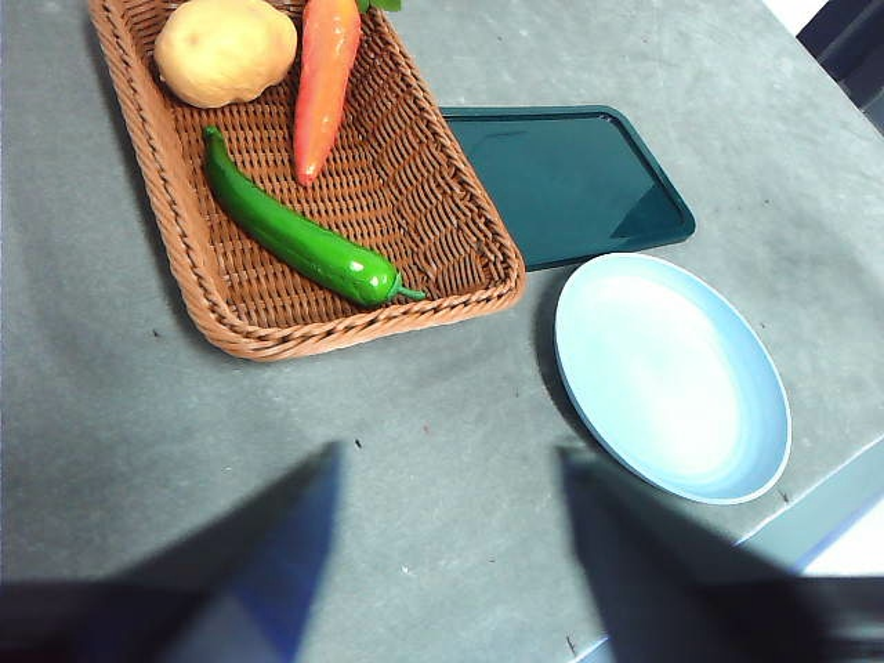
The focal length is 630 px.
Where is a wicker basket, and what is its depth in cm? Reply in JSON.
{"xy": [463, 207], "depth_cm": 39.7}
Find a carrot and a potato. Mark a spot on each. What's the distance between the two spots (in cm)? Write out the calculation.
Carrot: at (325, 82), depth ≈ 41.4 cm
Potato: at (224, 47), depth ≈ 38.3 cm
Offset in the image plane ≈ 5.6 cm
Depth offset = 41.4 − 38.3 = 3.1 cm
Distance = √(offset in the image plane² + depth offset²) = √(5.6² + 3.1²) = 6.4 cm
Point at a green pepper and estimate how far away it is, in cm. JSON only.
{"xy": [293, 239], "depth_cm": 36.0}
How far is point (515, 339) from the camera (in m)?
0.434
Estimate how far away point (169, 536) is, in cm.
29.3
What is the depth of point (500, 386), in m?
0.409
